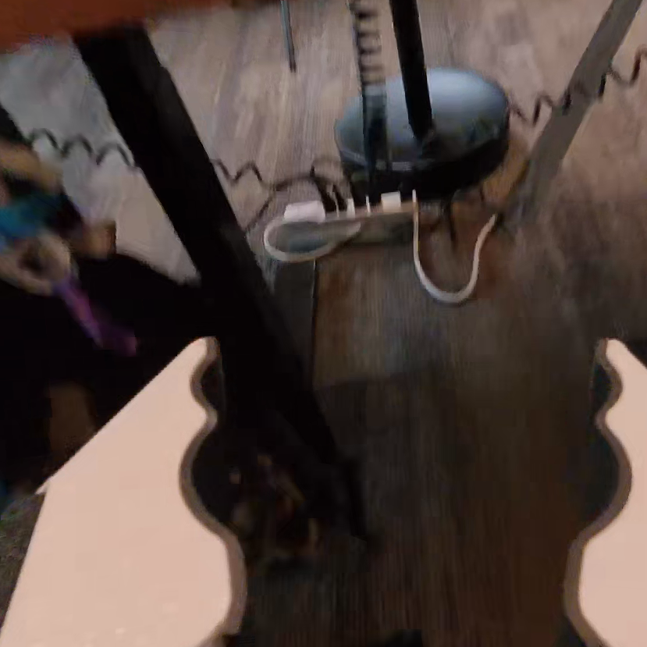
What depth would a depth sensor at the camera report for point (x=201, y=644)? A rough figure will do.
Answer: Around 3 inches.
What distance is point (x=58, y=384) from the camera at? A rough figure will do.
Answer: Roughly 22 inches from the viewpoint.
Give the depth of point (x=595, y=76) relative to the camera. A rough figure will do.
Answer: It's roughly 57 inches from the lens.
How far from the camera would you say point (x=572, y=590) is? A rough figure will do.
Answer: 3 inches, roughly.
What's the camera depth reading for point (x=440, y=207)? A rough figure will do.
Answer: It's 51 inches away.
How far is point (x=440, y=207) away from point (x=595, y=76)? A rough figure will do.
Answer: Somewhere around 21 inches.
